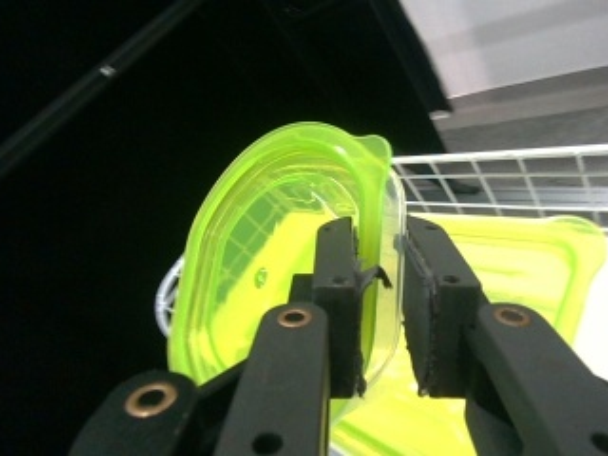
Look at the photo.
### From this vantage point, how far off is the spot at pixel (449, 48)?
1.66 m from the camera.

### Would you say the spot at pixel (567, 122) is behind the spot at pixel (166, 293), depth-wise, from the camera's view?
yes

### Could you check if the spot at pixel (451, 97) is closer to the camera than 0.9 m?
no

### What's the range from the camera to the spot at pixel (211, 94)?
Maybe 1.24 m.

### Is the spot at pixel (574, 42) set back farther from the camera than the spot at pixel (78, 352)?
yes

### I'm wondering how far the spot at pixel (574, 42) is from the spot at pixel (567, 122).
It's about 0.28 m.

